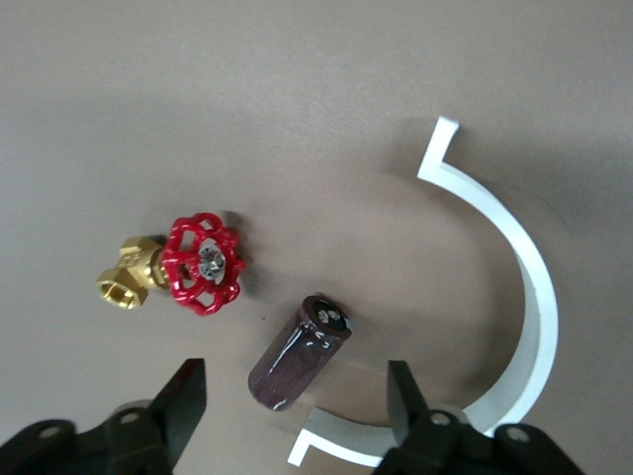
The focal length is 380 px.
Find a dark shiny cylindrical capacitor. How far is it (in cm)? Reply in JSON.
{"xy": [300, 351], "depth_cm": 19.0}
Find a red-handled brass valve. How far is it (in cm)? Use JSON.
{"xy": [178, 267], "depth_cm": 17.3}
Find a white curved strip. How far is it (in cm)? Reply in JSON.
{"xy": [529, 297], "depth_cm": 17.4}
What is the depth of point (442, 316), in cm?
19.6
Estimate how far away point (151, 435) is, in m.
0.098
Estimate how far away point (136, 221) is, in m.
0.227
